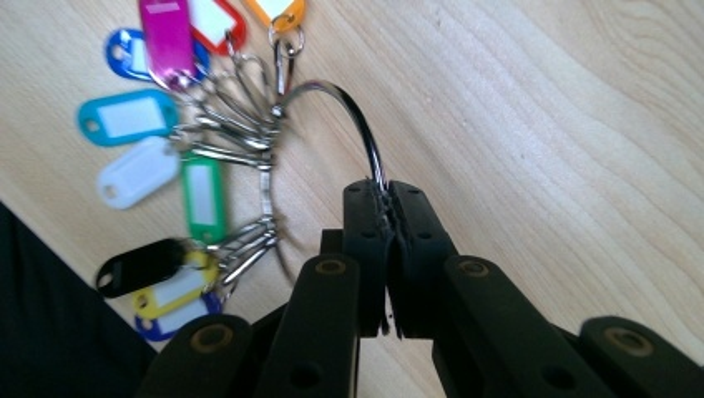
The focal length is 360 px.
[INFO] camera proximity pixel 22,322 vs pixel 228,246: pixel 228,246
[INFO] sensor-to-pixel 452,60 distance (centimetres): 16.7
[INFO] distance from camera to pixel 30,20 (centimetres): 16.3
